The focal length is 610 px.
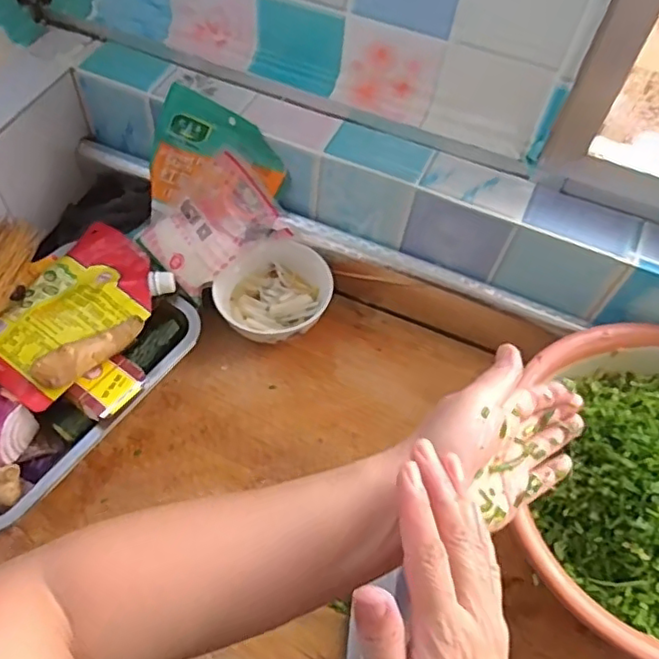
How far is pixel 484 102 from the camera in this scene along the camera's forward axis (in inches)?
23.25

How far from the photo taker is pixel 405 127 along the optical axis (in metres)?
0.635

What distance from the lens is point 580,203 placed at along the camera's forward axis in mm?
594

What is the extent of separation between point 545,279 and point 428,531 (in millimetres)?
395

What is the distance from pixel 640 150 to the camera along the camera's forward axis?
0.534m

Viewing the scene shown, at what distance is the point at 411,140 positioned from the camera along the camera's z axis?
0.634 m

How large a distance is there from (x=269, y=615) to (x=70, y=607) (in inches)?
3.91

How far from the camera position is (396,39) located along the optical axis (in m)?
0.590

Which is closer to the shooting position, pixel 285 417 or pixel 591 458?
pixel 591 458

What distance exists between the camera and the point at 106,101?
26.82 inches

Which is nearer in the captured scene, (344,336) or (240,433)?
(240,433)

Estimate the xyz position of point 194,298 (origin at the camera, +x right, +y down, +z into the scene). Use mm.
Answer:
(-146, -32, 644)

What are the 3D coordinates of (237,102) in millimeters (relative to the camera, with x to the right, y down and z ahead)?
(-98, -236, 647)

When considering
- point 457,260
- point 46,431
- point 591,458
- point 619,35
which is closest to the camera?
point 619,35

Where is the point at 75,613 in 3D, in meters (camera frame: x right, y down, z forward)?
(-0.123, 0.138, 0.277)

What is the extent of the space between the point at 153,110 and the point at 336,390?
1.148ft

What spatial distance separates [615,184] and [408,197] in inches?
7.32

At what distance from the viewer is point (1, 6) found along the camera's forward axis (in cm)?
66.3

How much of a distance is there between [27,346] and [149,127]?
27.2 cm

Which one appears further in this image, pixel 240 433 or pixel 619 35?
pixel 240 433

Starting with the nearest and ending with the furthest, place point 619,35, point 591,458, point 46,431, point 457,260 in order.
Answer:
point 619,35 → point 591,458 → point 46,431 → point 457,260

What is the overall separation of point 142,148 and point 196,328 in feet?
0.763

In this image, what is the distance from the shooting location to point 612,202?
59.0 centimetres
